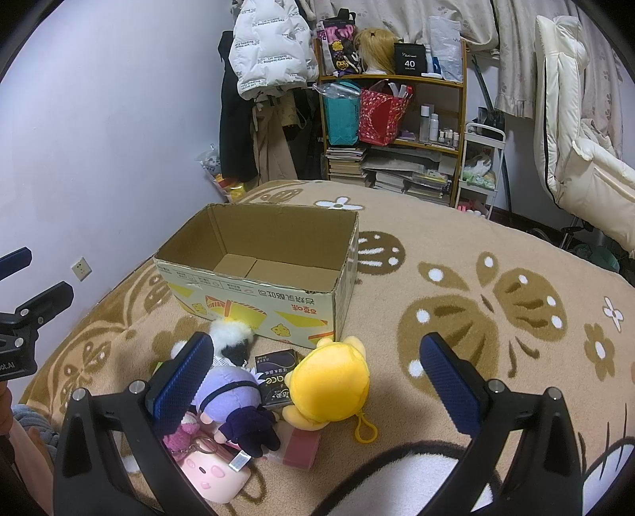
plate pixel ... can't see any plate
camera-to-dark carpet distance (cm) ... not found
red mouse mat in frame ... no
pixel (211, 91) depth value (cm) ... 102.8
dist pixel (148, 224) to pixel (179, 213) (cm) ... 20.1
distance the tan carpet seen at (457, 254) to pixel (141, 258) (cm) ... 137.6
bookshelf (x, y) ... (397, 131)
